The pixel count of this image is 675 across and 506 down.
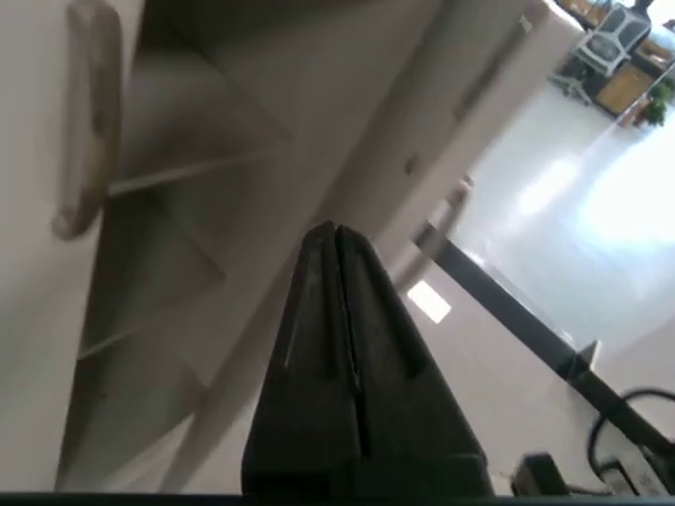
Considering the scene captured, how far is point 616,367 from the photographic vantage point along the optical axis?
4.541ft

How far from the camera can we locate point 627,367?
4.531 feet

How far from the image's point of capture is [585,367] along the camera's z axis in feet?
4.74

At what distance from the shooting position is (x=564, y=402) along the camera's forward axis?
141.3 centimetres

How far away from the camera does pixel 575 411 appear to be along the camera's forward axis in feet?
4.62
